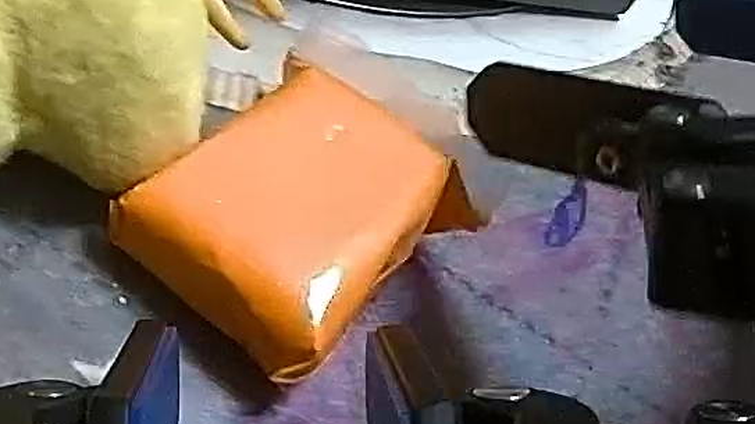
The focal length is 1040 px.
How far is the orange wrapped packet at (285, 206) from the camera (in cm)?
19.3
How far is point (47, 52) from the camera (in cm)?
16.8
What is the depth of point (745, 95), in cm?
30.0
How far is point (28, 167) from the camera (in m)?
0.200
